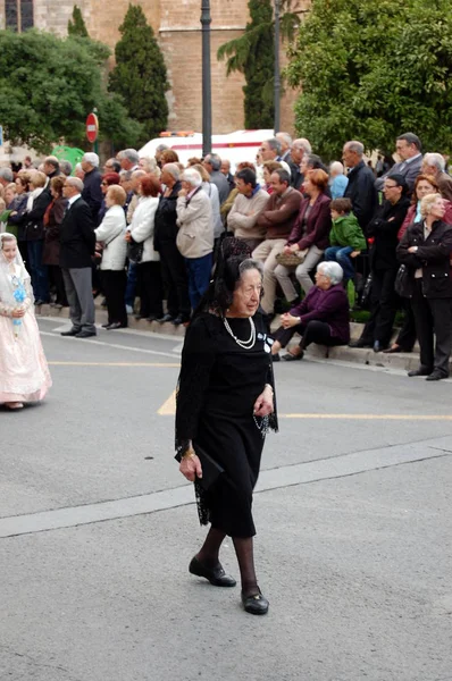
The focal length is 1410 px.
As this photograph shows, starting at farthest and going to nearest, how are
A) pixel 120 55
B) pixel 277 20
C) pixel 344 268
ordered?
pixel 120 55 > pixel 277 20 > pixel 344 268

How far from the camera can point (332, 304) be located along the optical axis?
15.4 m

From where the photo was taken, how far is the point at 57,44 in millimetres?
54688

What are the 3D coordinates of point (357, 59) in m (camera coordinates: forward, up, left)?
(22.23, 4.43, -2.07)

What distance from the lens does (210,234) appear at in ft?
58.0

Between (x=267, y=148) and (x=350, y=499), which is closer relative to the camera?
(x=350, y=499)

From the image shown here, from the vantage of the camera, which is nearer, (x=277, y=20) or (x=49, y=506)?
(x=49, y=506)

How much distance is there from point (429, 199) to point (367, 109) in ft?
28.7

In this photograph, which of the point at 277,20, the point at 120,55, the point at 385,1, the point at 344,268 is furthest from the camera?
the point at 120,55

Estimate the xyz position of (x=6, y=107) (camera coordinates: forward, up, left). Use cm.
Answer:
(5228, 865, 814)

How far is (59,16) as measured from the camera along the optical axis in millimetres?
59000

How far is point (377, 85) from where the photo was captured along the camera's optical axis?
71.7ft

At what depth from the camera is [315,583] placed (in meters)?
7.14

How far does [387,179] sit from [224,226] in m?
3.74

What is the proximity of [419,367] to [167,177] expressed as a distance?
4955 mm

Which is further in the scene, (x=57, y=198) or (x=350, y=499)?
(x=57, y=198)

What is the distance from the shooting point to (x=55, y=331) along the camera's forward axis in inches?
738

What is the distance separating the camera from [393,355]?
15047 millimetres

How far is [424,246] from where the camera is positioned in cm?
1374

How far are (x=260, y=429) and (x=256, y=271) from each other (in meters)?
0.80

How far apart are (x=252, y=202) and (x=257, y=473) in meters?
10.4

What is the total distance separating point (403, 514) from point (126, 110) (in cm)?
4883

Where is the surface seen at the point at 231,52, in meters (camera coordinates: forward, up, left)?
(55.25, 11.27, -0.20)
